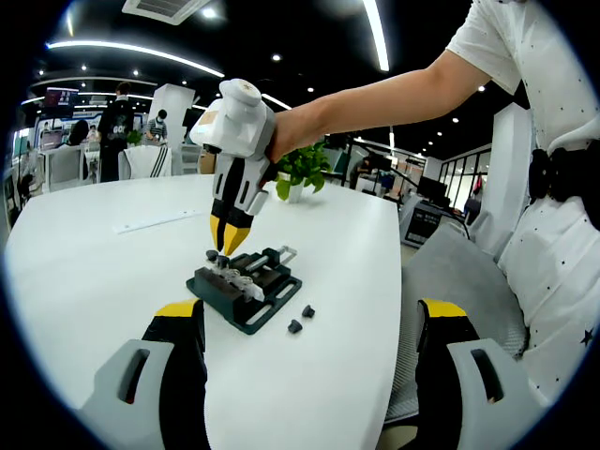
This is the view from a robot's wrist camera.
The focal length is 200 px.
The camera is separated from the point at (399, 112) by 8.4 in.
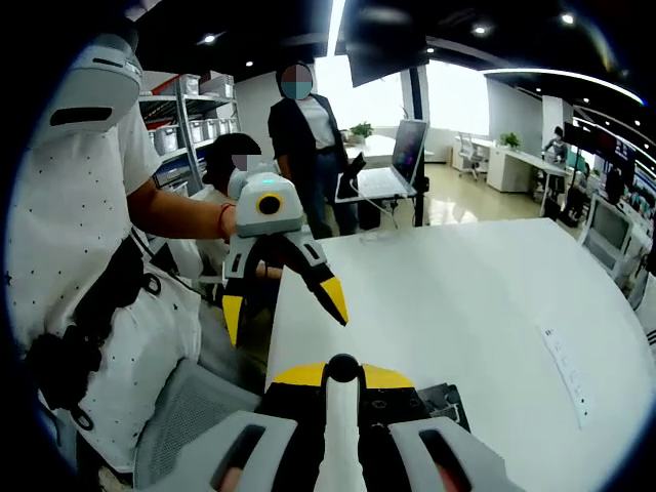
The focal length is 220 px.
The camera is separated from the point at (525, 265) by 18.3 in.
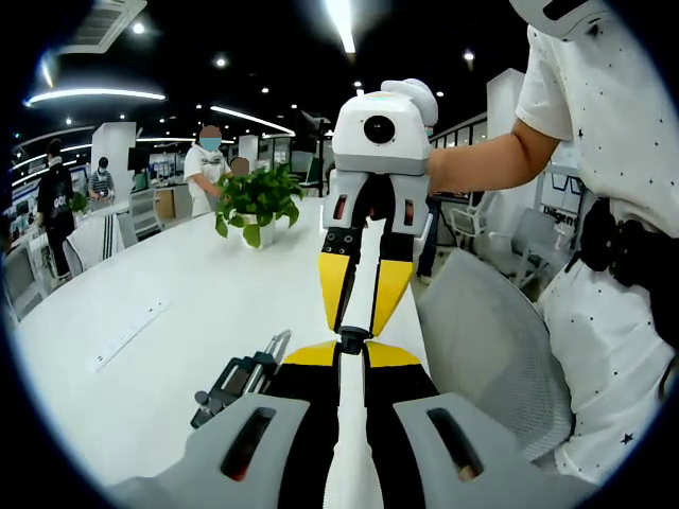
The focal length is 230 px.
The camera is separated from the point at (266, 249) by 30.1 in.
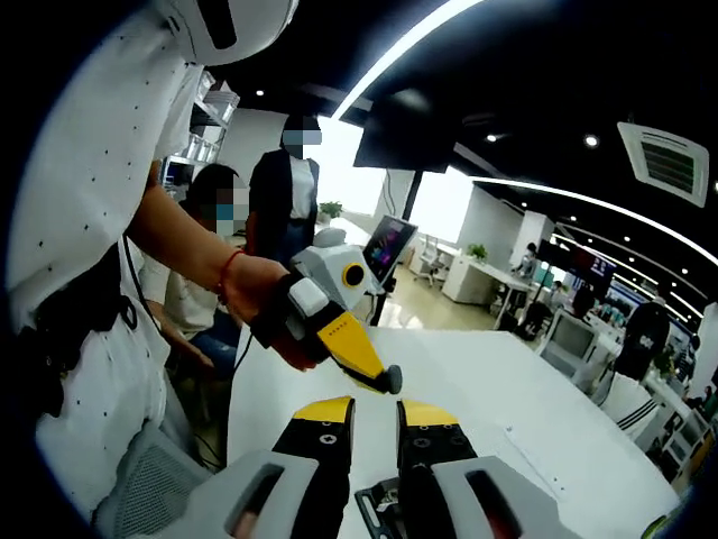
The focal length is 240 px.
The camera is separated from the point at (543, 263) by 133.6 in.
